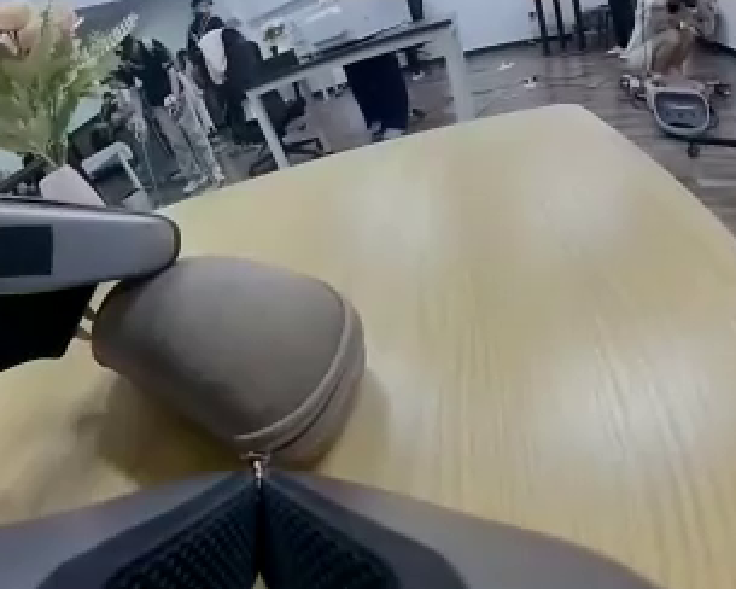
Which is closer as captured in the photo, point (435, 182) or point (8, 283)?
point (8, 283)

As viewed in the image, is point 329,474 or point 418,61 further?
point 418,61

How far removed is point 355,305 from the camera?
0.196 metres

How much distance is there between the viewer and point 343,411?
13.7 cm

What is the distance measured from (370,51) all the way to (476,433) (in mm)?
1957

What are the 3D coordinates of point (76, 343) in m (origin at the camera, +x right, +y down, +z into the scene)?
(-0.242, 0.044, 0.242)

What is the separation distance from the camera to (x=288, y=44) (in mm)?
2023

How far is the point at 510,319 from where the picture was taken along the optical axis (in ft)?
0.536

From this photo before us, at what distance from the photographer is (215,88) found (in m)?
2.226

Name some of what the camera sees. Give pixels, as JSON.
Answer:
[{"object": "taupe zip-up glasses case", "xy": [228, 339]}]

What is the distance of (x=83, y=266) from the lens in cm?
10.8

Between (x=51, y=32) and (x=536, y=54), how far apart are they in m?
4.884

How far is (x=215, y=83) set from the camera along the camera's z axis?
2.176 meters

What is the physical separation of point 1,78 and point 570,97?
3.168m

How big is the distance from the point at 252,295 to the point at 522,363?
108 mm

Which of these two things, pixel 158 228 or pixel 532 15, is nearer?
pixel 158 228

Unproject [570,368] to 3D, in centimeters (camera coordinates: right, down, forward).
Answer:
(7.8, 2.7, 13.7)

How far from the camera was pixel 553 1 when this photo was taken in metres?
3.521
